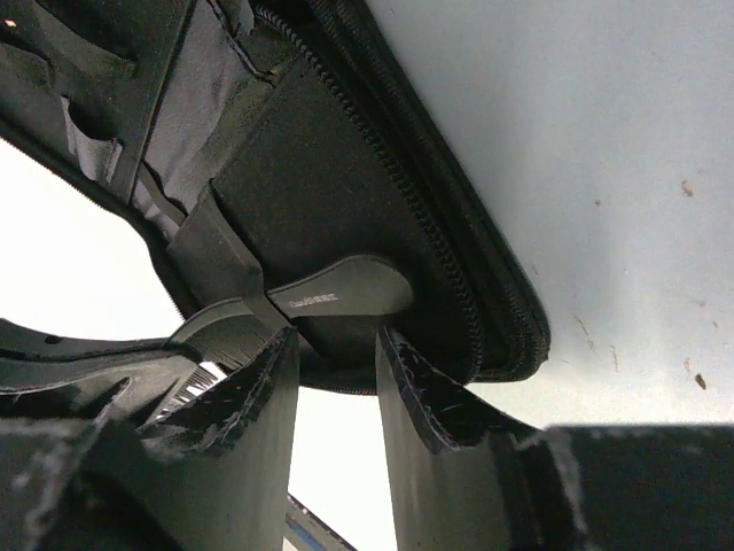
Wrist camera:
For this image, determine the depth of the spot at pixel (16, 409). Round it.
23 centimetres.

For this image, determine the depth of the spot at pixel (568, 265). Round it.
10 centimetres.

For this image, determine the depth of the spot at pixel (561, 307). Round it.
10 centimetres.

